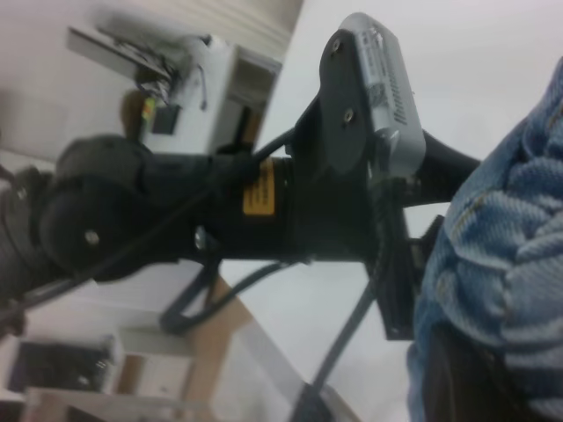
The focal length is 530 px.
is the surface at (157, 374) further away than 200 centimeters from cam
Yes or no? yes
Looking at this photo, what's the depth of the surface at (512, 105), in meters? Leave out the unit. 0.446
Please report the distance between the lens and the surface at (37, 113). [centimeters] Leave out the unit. 329.8
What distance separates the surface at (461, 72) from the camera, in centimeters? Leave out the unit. 50.9
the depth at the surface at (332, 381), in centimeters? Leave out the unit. 57.7
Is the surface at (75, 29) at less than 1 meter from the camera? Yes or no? no
